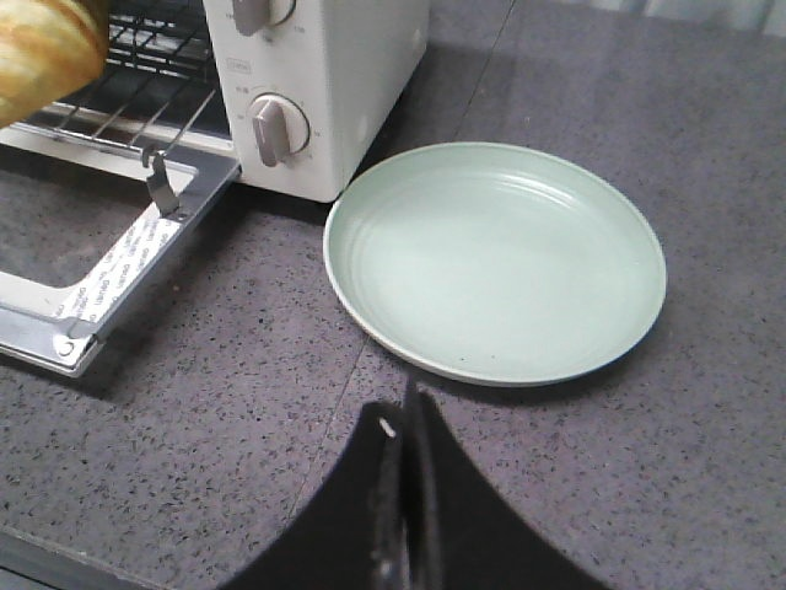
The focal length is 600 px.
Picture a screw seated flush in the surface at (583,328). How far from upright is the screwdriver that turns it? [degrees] Around 14 degrees.
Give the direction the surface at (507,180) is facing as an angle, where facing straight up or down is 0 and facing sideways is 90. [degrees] Around 27 degrees.
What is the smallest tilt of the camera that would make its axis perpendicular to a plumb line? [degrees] Around 49 degrees.
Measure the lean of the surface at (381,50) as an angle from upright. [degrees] Around 0 degrees.
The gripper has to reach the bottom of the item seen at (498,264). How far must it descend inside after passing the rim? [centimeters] Around 2.4 centimeters.
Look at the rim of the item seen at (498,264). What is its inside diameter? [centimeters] Around 18.8 centimeters.
